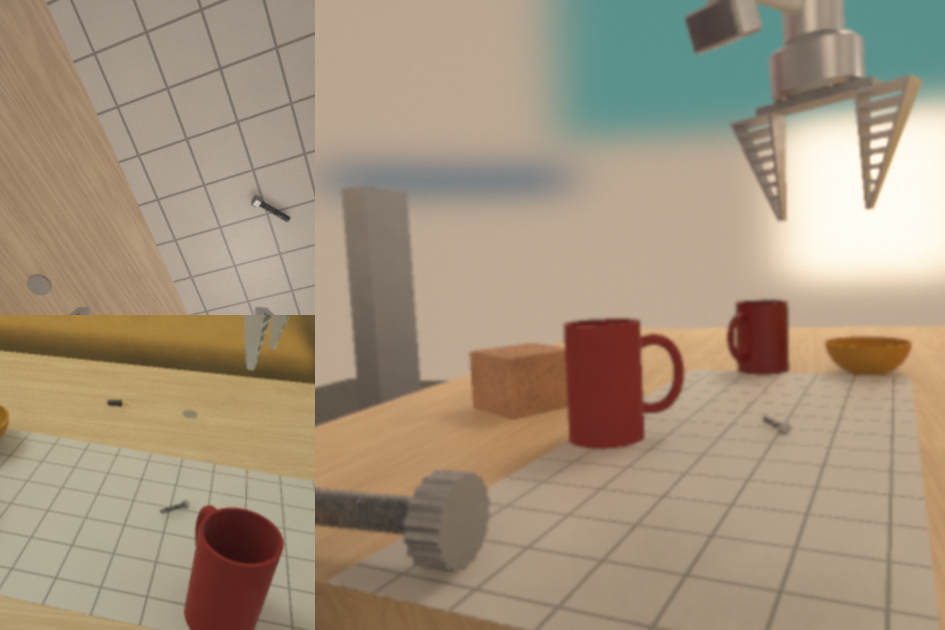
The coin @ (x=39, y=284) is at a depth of 35.8cm.
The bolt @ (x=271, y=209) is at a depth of 28.7cm.
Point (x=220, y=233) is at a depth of 31.0cm.
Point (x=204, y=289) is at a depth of 33.3cm.
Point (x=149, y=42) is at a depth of 26.7cm.
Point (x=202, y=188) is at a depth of 29.8cm.
